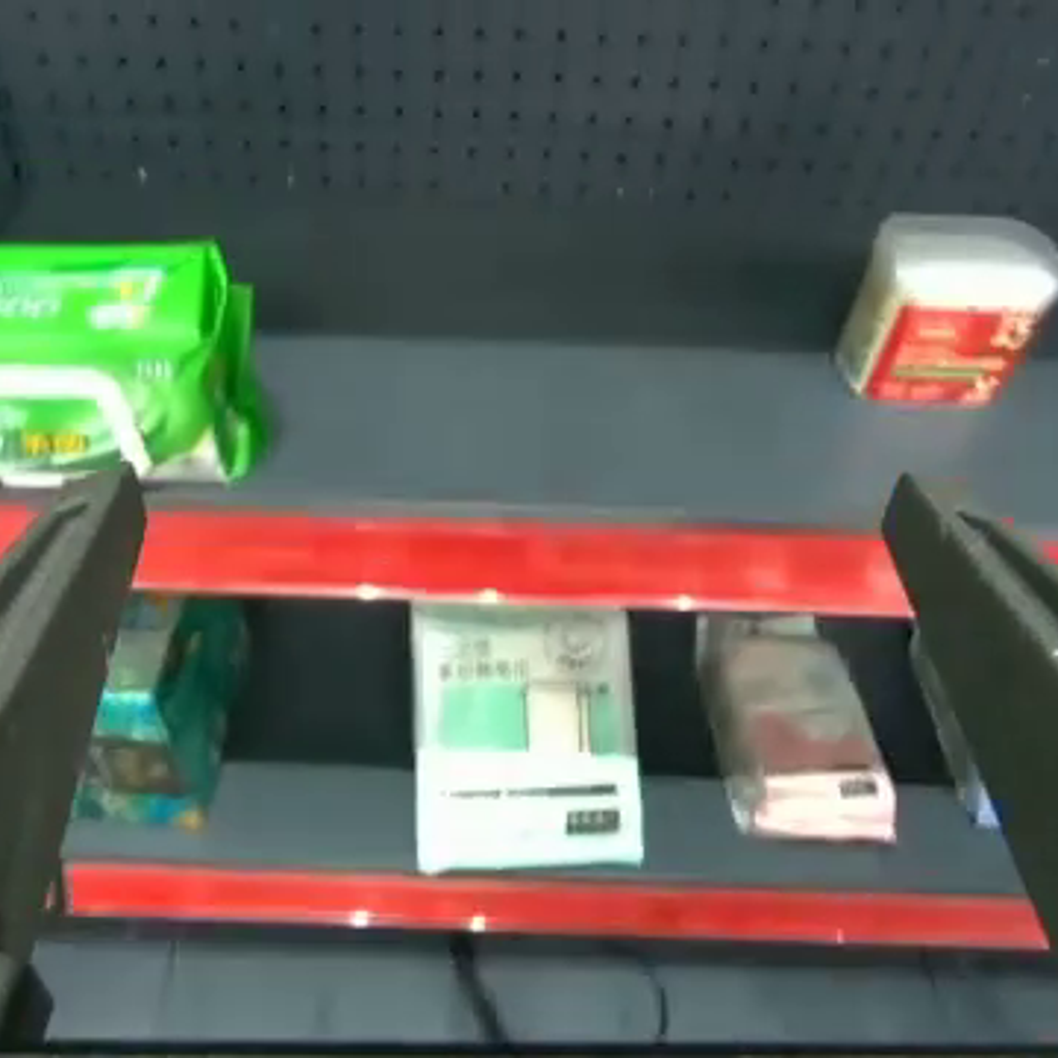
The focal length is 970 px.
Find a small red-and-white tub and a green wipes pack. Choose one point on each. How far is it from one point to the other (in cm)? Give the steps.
Small red-and-white tub: at (953, 310), depth ≈ 47.4 cm
Green wipes pack: at (4, 360), depth ≈ 39.7 cm
Difference across the image ≈ 43.3 cm
Depth difference = 47.4 - 39.7 = 7.7 cm
Straight-line distance = √(difference across the image² + depth difference²) = √(43.3² + 7.7²) = 44.0 cm
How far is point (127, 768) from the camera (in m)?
0.765
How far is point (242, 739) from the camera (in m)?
0.881
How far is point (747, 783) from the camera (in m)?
0.805
